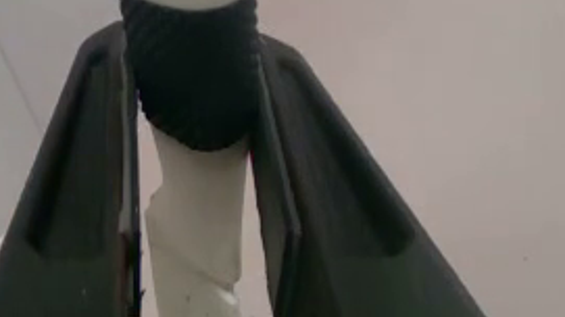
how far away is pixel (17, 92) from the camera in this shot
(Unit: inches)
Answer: 25.0
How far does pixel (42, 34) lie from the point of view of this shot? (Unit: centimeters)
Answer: 64.7
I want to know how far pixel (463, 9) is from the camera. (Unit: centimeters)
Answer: 84.4
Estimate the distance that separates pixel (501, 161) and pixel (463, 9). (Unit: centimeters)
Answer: 26.2
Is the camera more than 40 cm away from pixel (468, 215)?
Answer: Yes.
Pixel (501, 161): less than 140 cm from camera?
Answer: Yes.
